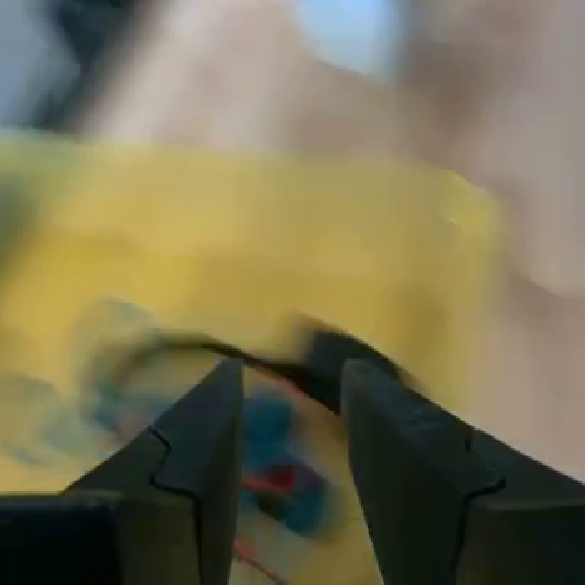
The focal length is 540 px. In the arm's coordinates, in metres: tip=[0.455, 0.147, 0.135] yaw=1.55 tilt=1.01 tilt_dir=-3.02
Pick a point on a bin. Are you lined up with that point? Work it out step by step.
Bin: pixel (208, 234)
Spot straight below the gripper: (343, 522)
Offset right in the image ≈ -0.050 m
Offset up in the image ≈ 0.133 m
Image right, in the arm's axes = (cos(yaw), sin(yaw)) = (cos(1.55), sin(1.55)) = (0.021, 1.000)
Image up, in the arm's axes = (-sin(yaw), cos(yaw)) = (-1.000, 0.021)
Move = offset right × image right + offset up × image up = -0.050 × (0.021, 1.000) + 0.133 × (-1.000, 0.021) = (-0.134, -0.047) m
Target = tip + move = (0.455, 0.147) + (-0.134, -0.047) = (0.321, 0.100) m
Distance to move = √((-0.134)² + (-0.047)²) = 0.142 m
Lined up (within 0.02 m)? 0.142 ≥ 0.02, so no
